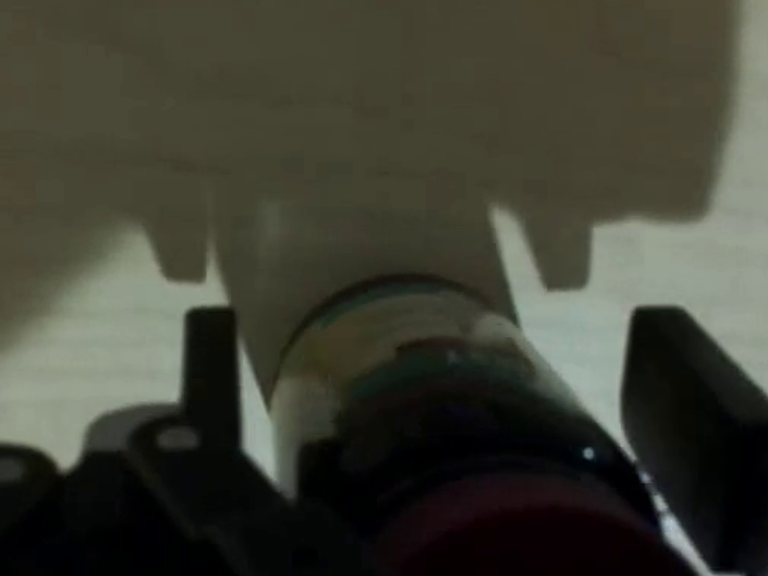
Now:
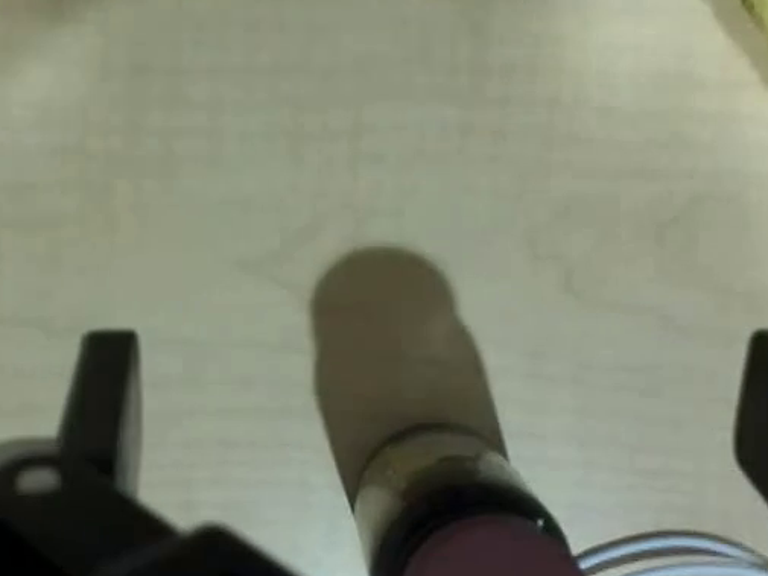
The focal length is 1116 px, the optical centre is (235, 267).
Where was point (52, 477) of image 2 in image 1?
on the gripper
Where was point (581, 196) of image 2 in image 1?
out of view
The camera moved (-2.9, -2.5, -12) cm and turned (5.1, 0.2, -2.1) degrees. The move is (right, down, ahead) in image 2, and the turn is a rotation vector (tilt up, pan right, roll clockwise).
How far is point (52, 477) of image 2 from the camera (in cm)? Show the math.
In image 1: it moves with the camera, so can't triangulate
Depth by eye ≈ 11.6 cm
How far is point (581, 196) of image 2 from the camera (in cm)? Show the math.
In image 1: out of view, so can't triangulate
Depth by eye ≈ 31.8 cm
